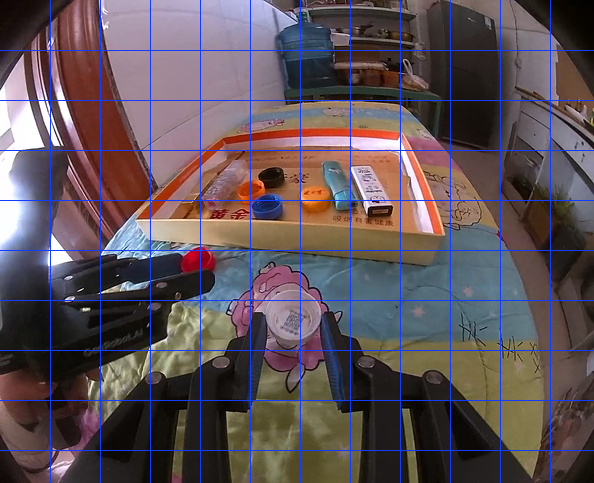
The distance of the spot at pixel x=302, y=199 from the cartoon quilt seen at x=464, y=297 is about 169 mm.
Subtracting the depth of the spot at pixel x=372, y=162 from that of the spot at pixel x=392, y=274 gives -112 mm.
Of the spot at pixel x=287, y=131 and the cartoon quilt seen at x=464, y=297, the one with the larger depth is the spot at pixel x=287, y=131.
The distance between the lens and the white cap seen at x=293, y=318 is 126 mm.
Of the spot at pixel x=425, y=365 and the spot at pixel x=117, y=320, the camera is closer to the spot at pixel x=117, y=320.
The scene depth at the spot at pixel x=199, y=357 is 137 mm.
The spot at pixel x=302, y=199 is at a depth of 216 mm.
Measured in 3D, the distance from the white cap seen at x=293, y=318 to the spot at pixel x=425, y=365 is 88 mm.
